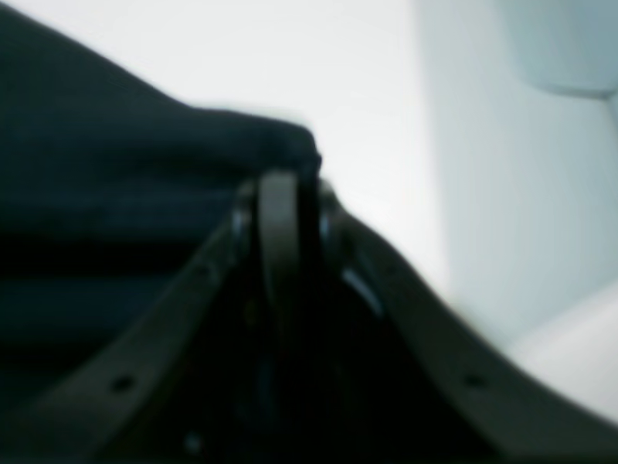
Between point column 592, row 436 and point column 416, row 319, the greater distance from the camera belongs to point column 416, row 319.
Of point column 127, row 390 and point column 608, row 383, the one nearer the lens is point column 127, row 390.
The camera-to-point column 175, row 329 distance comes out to 68 mm.
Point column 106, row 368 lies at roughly 59 mm from the camera.
